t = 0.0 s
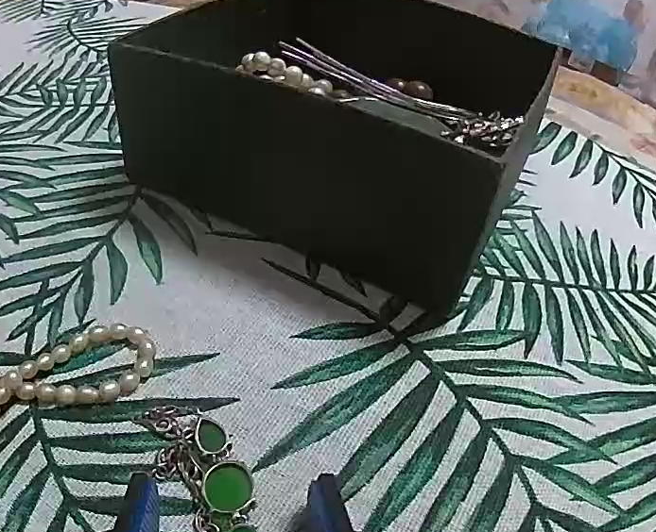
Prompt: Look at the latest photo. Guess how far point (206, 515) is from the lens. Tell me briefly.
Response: I'd say 11.9 centimeters.

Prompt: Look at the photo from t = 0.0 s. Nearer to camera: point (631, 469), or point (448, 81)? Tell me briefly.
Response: Going with point (631, 469).

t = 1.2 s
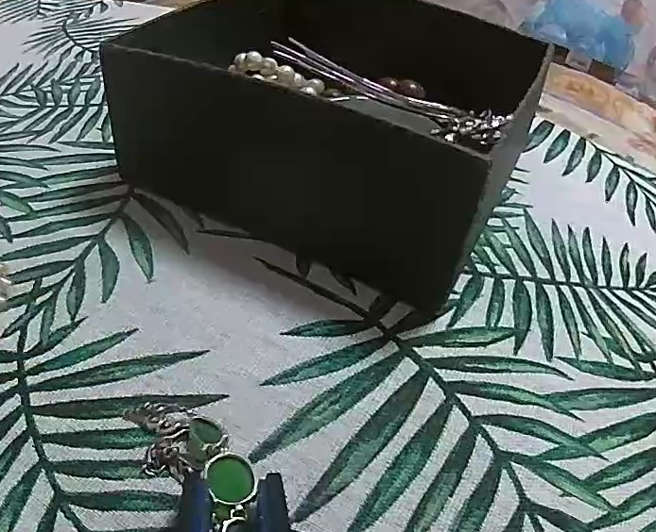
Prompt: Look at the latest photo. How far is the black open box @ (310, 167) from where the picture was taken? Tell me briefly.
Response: It's roughly 16.4 centimeters from the lens.

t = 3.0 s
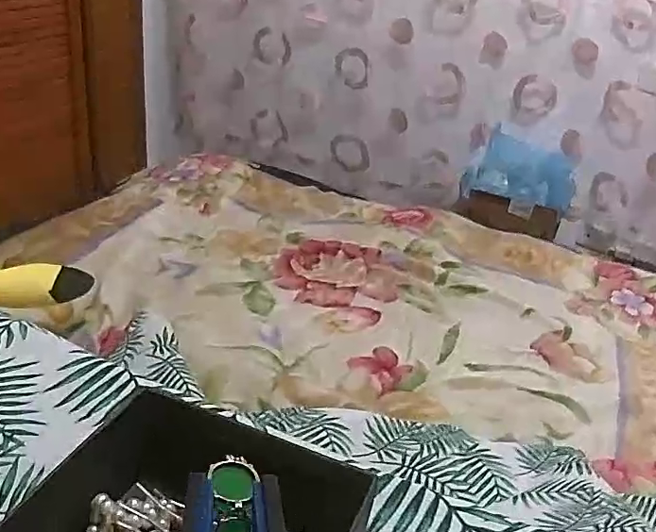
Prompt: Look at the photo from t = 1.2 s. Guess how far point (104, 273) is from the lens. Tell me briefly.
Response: Somewhere near 17.3 centimeters.

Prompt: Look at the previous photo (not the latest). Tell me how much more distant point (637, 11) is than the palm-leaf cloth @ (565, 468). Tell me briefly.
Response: Point (637, 11) sits 148.4 centimeters further back.

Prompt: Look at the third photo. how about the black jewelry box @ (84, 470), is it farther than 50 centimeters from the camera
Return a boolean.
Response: False

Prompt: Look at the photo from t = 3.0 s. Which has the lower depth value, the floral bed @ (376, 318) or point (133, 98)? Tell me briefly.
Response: Going with the floral bed @ (376, 318).

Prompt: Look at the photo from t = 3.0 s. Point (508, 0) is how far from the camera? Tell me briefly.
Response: The camera is 173.3 centimeters from point (508, 0).

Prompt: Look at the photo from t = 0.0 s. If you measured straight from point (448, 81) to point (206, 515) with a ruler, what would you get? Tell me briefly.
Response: Looks like 20.5 centimeters.

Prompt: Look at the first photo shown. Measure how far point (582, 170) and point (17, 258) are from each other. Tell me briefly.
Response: roughly 24.5 centimeters

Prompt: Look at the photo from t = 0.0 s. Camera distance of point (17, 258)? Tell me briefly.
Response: That's 17.3 centimeters.

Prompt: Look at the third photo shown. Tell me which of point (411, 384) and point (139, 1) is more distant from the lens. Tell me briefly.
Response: Point (139, 1) is farther.

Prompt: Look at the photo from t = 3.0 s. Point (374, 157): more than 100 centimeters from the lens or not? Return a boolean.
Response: True

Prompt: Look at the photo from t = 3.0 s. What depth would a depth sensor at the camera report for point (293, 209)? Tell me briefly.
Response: Maybe 138.4 centimeters.

